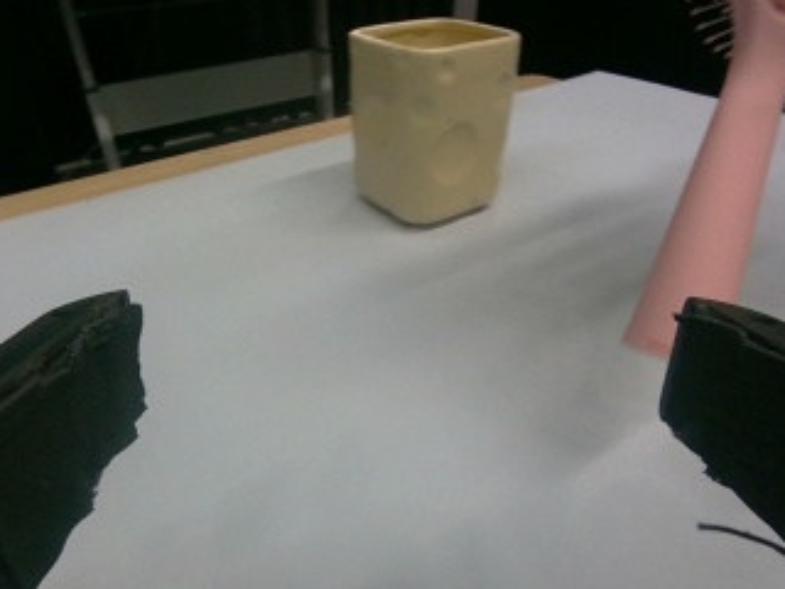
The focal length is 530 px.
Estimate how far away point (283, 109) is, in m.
1.854
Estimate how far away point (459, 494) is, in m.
0.195
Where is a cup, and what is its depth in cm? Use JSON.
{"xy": [432, 65], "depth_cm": 28.7}
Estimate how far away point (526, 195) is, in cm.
38.8
